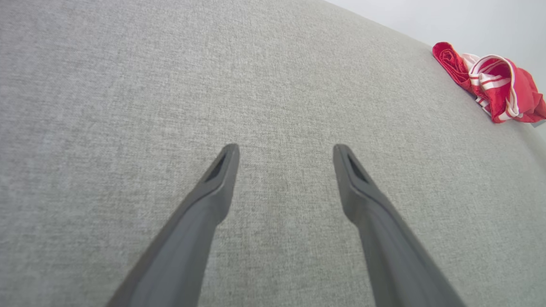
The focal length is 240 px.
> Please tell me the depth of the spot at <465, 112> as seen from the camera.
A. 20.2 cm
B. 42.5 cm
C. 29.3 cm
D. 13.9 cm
C. 29.3 cm
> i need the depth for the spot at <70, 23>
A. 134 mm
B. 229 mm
A. 134 mm
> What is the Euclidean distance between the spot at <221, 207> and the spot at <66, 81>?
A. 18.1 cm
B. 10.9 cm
B. 10.9 cm
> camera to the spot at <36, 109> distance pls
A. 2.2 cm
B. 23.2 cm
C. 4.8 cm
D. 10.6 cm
D. 10.6 cm
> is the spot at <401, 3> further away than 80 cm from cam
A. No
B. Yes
A. No
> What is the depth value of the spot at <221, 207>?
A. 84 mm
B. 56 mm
A. 84 mm
